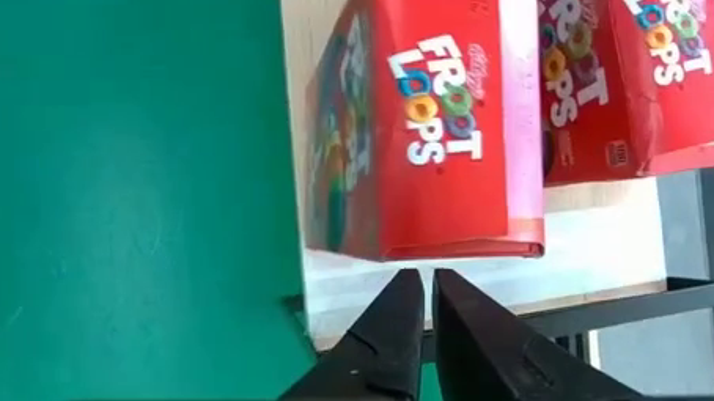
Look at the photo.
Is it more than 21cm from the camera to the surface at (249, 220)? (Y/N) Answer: Y.
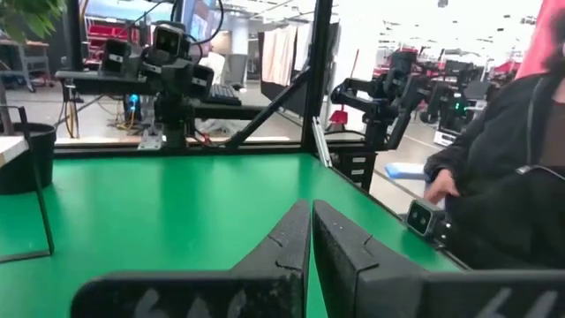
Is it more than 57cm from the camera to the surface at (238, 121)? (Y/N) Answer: Y.
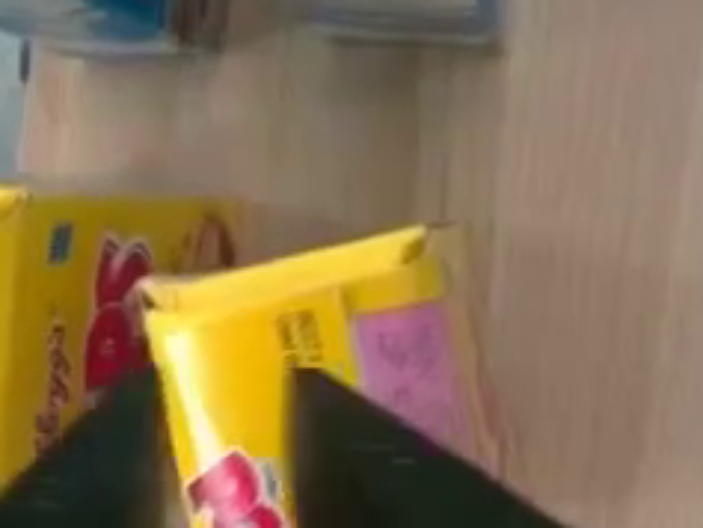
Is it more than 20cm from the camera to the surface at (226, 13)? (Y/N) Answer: Y.
